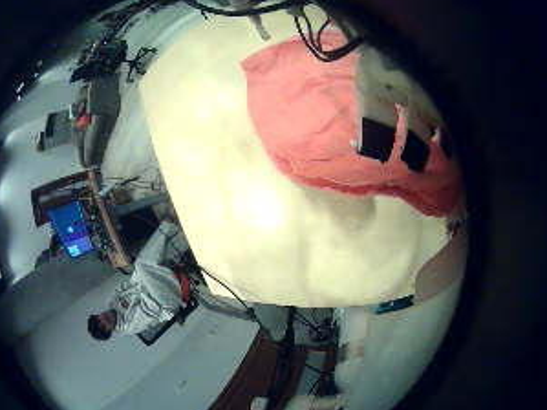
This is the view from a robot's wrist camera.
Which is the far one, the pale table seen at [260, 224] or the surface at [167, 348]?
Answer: The surface at [167, 348].
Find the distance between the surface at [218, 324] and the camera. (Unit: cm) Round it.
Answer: 128 cm.
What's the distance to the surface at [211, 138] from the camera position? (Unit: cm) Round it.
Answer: 24 cm.
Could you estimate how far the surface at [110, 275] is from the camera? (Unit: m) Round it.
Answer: 0.83 m.
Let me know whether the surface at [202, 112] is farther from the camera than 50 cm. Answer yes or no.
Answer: No.
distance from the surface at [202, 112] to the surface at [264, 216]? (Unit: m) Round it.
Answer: 0.24 m.
